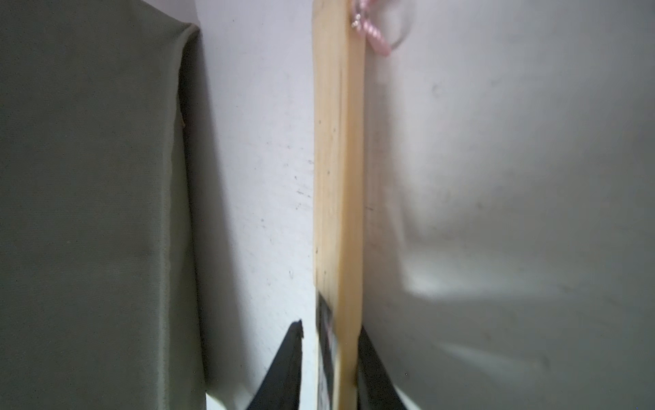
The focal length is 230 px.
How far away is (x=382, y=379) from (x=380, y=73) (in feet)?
0.282

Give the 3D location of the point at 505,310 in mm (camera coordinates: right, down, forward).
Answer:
(48, 27, 61)

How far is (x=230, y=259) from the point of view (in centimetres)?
16.7

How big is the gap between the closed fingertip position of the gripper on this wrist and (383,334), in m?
0.023

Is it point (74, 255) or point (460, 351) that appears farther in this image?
point (74, 255)

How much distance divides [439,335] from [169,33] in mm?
215

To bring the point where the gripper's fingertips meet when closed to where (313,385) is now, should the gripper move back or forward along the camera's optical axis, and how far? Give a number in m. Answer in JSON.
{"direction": "forward", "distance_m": 0.025}

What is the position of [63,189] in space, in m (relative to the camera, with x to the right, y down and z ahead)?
(-0.137, -0.007, 0.120)

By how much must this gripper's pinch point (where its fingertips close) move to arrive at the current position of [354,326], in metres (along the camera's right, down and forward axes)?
(0.010, -0.011, -0.016)

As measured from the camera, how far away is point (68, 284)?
0.386ft

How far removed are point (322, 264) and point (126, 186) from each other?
128 mm

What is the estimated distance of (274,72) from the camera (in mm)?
109

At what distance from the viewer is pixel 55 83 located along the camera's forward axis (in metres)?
0.121

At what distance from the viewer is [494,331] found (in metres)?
0.064

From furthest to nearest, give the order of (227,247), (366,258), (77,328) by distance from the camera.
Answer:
(227,247)
(77,328)
(366,258)

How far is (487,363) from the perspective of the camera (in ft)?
0.215

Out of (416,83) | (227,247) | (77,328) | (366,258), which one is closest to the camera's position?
(416,83)

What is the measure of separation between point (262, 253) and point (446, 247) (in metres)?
0.102

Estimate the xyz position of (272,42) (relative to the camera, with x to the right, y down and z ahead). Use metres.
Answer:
(-0.025, -0.070, 0.107)

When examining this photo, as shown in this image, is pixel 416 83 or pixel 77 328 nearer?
pixel 416 83

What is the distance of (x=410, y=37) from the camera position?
0.217 feet

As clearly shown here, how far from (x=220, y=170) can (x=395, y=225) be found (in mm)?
129

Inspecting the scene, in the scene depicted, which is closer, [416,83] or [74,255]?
[416,83]

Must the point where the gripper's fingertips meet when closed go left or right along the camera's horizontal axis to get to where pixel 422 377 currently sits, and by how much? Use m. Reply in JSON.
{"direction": "right", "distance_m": 0.033}

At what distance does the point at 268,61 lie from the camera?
0.110 m

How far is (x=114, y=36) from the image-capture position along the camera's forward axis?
0.135m

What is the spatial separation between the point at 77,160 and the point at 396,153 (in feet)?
0.542
